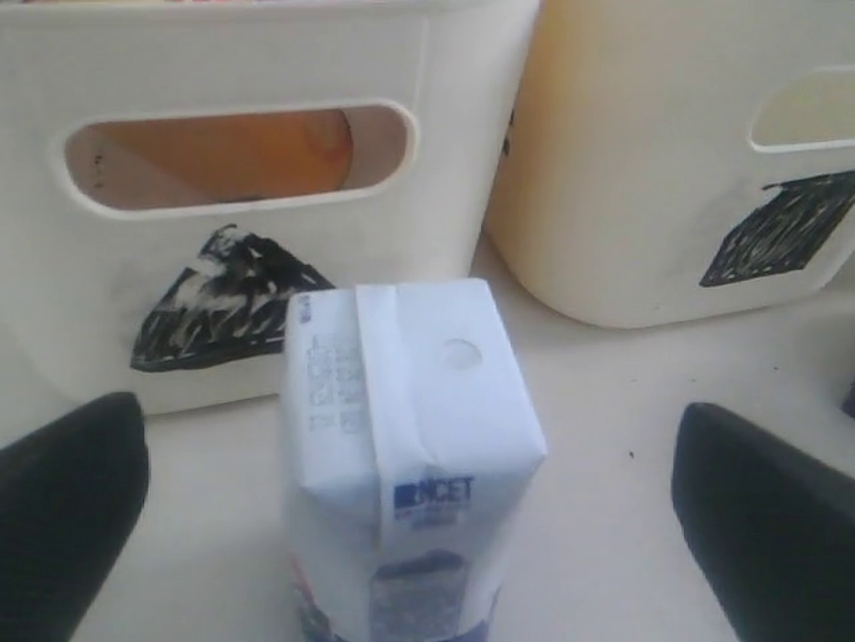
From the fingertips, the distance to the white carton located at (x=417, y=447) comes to 14 millimeters.
